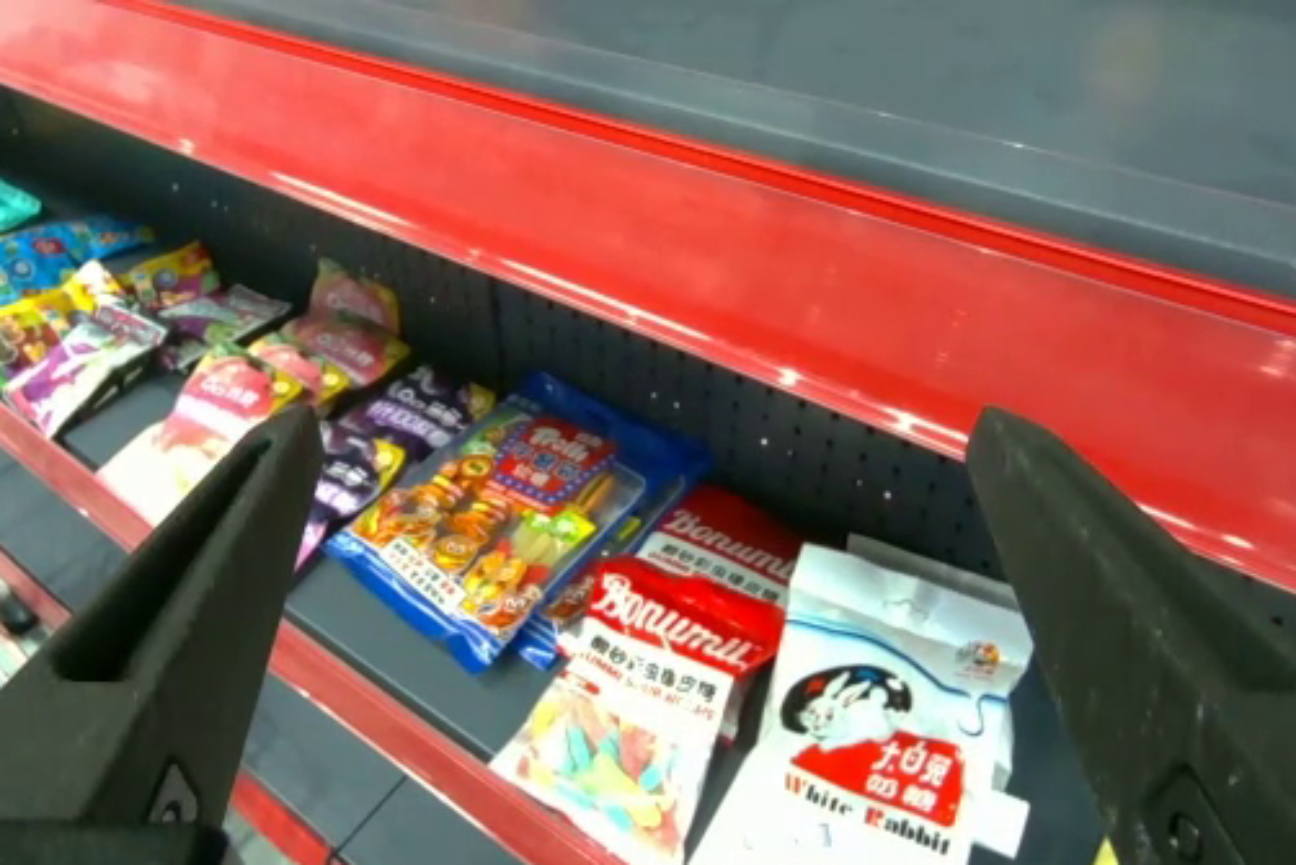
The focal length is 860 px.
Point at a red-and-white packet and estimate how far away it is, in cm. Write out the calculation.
Pixel: (657, 646)
Edge pixels: (581, 831), (686, 578)
Span in pixels = sqrt((686 - 581)^2 + (831 - 578)^2) = 274 px
Actual span: about 16.5 cm
Distance from the camera = focal length * actual span / span in pixels = 860 * 16.5 / 274 = 51.8 cm
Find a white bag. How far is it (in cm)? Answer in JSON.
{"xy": [889, 750], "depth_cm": 47.4}
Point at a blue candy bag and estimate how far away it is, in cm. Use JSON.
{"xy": [499, 504], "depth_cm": 62.7}
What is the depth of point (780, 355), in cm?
16.7
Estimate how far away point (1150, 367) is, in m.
0.136
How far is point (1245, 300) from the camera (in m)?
0.129
